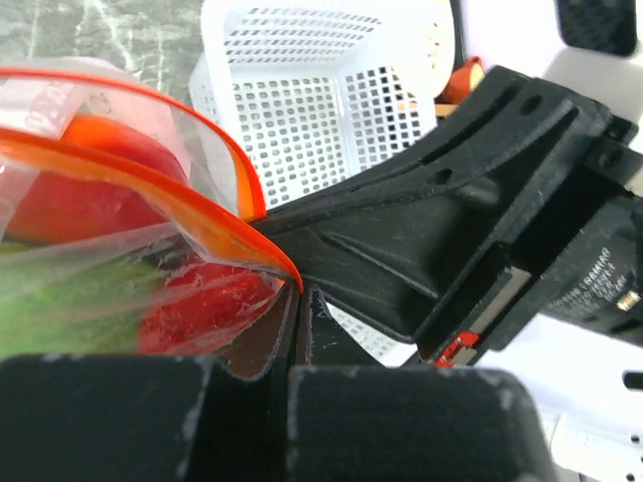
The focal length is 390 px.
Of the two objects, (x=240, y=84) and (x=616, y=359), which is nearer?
(x=240, y=84)

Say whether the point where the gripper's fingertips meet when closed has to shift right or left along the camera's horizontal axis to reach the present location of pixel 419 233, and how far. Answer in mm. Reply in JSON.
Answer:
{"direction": "right", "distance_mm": 41}

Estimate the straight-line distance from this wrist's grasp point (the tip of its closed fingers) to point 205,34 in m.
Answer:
0.181

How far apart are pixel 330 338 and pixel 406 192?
61 millimetres

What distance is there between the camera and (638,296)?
143 mm

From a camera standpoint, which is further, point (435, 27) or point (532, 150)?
point (435, 27)

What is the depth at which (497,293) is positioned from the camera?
12.9 centimetres

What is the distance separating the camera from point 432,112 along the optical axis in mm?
422

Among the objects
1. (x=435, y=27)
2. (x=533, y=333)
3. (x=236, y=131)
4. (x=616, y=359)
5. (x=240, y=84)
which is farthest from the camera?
(x=533, y=333)

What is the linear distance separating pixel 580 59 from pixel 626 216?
65 millimetres

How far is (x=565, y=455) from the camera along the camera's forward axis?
2.192ft

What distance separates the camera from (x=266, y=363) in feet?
0.245

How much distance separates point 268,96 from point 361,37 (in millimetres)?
110

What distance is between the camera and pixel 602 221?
11.2 cm

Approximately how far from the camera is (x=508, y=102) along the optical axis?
12.5cm

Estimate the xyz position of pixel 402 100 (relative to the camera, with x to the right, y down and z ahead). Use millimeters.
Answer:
(91, -158, 433)

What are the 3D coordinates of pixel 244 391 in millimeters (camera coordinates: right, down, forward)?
(-8, 16, 43)

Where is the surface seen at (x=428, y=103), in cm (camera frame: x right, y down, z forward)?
(11.7, -15.0, 42.1)

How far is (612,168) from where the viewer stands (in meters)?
0.107

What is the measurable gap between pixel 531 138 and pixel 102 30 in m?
0.312

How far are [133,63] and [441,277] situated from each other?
0.966ft

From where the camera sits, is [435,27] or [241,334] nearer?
[241,334]

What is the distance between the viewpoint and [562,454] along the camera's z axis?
670 millimetres

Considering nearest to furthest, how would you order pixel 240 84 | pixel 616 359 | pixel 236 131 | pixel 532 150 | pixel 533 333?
1. pixel 532 150
2. pixel 236 131
3. pixel 240 84
4. pixel 616 359
5. pixel 533 333

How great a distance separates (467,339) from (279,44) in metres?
0.306

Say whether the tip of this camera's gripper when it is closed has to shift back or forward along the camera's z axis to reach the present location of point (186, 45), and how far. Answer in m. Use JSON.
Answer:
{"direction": "forward", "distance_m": 0.186}

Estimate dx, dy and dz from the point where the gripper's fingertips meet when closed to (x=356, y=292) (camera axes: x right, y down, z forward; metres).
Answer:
(0.020, 0.002, 0.005)
